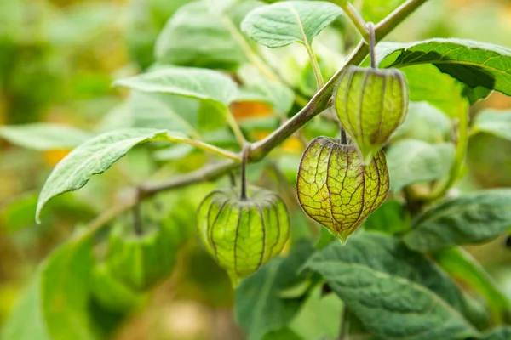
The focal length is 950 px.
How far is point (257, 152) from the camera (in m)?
0.368
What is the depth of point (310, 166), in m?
0.325
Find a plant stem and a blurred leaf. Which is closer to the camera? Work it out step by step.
Plant stem: at (204, 147), depth ~ 36.8 cm
Blurred leaf: at (94, 161), depth ~ 32.3 cm
Comparison: 32.3 < 36.8
Closer: blurred leaf
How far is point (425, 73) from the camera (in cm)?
38.6
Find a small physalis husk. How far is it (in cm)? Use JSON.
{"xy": [340, 185], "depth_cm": 32.0}
